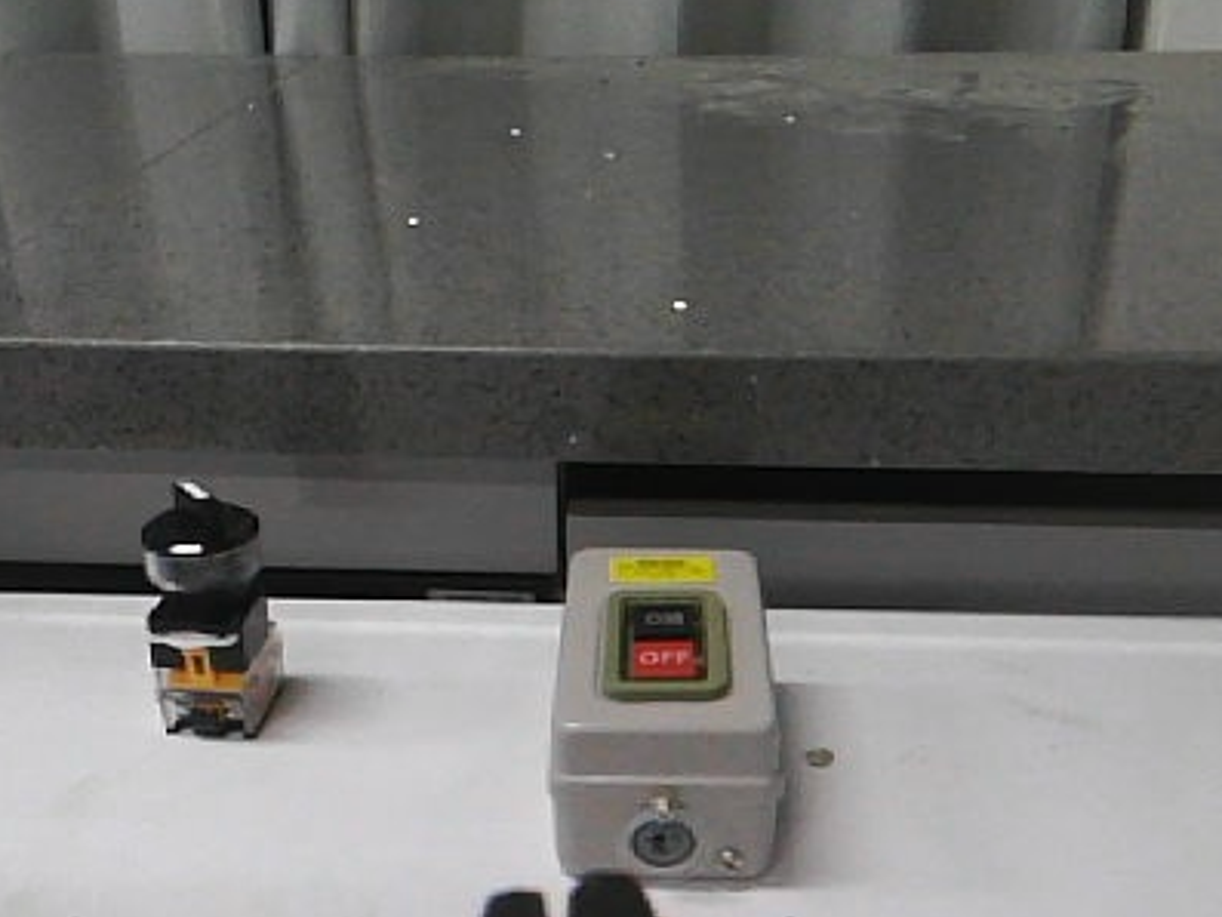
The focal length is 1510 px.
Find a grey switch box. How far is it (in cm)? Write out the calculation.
Position in the image: (666, 776)
Opposite edges: (554, 712), (778, 717)
Apparent size = sqrt((778 - 554)^2 + (717 - 712)^2) = 224 px
Actual size ≈ 5.7 cm
Distance from the camera = focal length * actual size / apparent size = 1510 * 5.7 / 224 = 38.4 cm
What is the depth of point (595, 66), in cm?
99.0
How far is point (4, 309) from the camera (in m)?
0.534
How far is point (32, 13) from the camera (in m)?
1.091
